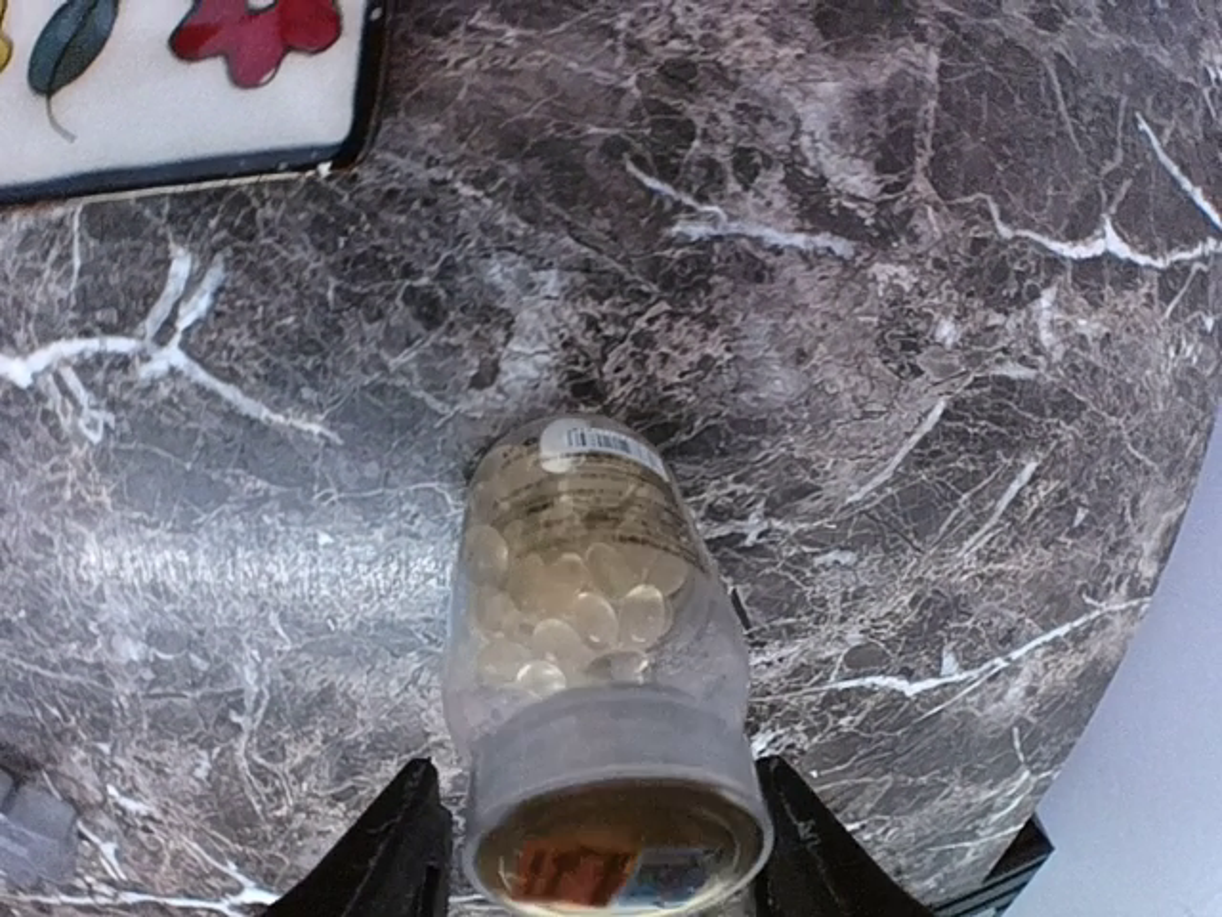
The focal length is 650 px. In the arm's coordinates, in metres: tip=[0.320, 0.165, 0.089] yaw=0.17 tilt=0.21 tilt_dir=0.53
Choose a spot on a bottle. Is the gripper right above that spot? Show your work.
Bottle: at (596, 650)
Going straight down, the gripper lands at: (595, 791)
Error right in the picture ≈ 0.000 m
Error up in the picture ≈ 0.028 m
Picture right, in the arm's axes = (cos(yaw), sin(yaw)) = (cos(0.17), sin(0.17)) = (0.986, 0.169)
Picture up, in the arm's axes = (-sin(yaw), cos(yaw)) = (-0.169, 0.986)
Move = error right · picture right + error up · picture up = 0.000 · (0.986, 0.169) + 0.028 · (-0.169, 0.986) = (-0.005, 0.028) m
Target = tip + move = (0.320, 0.165) + (-0.005, 0.028) = (0.315, 0.193) m
Distance to move = √((-0.005)² + 0.028²) = 0.028 m
Lined up (within 0.02 m)? 0.028 ≥ 0.02, so no
